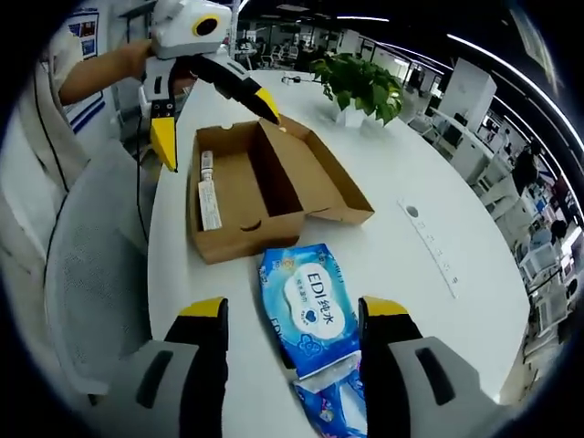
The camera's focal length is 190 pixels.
Tell me the distance from the viewpoint to the potted plant @ column 365, row 82.
a: 49.6 centimeters
b: 123.6 centimeters
c: 78.3 centimeters
a

Determine the additional camera distance of the white label strip @ column 208, row 190 over the blue-and-white wipes pack @ column 310, row 306.
a: 4.1 centimeters
b: 6.7 centimeters
b

camera to the white table @ column 415, row 173 distance pls
a: 55.4 centimeters
b: 90.6 centimeters
a

Does the brown cardboard shoe box @ column 239, row 239 fall at a range of less than 20 centimeters from the camera?
a: No
b: Yes
a

Depth ordering question: the spot at pixel column 425, row 292 in front of the spot at pixel column 390, row 161 relative to the camera?
a: Yes
b: No
a

the spot at pixel column 336, row 307 or the spot at pixel column 313, row 140 nearer to camera
a: the spot at pixel column 313, row 140
b: the spot at pixel column 336, row 307
b

